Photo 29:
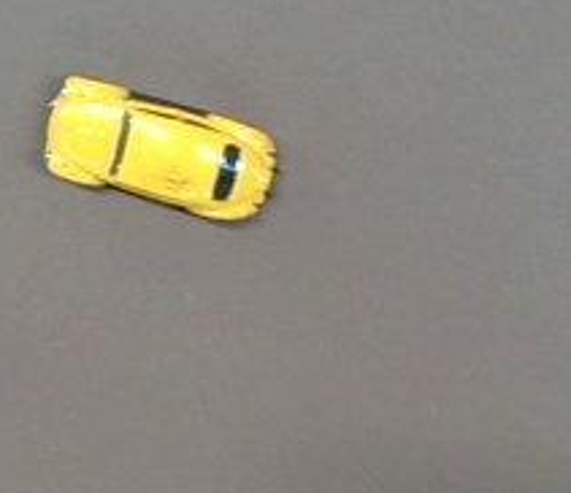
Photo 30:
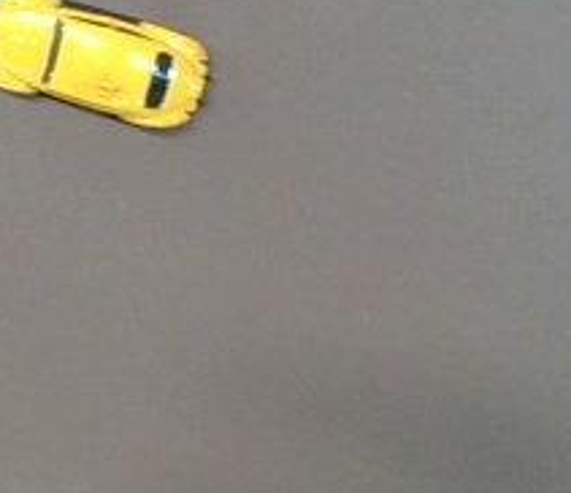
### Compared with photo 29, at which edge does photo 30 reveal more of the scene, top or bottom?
bottom

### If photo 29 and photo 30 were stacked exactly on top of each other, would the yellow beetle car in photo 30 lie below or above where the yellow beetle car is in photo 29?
above

